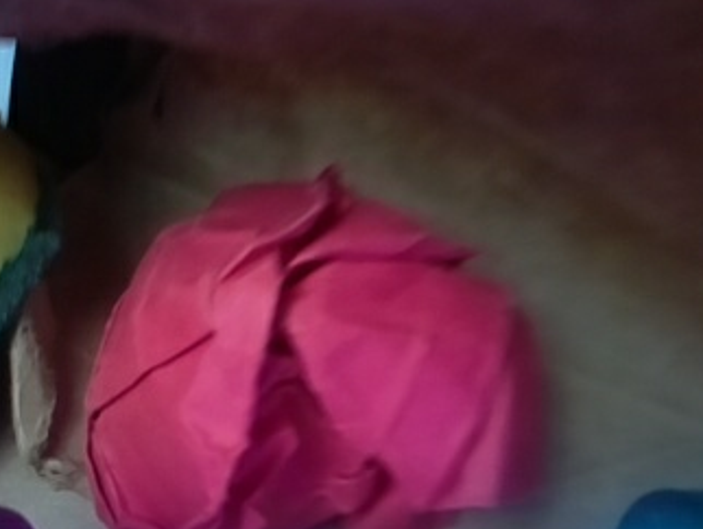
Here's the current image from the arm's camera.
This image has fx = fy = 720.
* **pixel of the red paper:** (304, 379)
